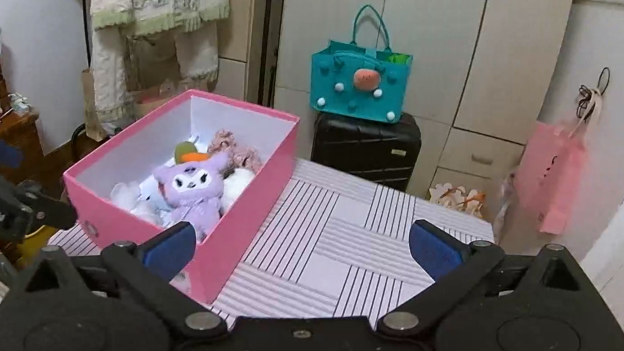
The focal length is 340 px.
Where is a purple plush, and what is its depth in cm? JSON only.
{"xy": [192, 187], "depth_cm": 38.2}
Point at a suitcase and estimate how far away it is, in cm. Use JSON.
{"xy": [372, 150], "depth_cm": 103.7}
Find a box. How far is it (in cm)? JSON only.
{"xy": [135, 152], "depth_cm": 43.2}
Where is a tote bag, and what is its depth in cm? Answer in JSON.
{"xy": [554, 158], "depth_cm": 77.8}
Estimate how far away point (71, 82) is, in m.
1.309
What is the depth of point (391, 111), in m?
0.999
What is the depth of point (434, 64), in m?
1.065
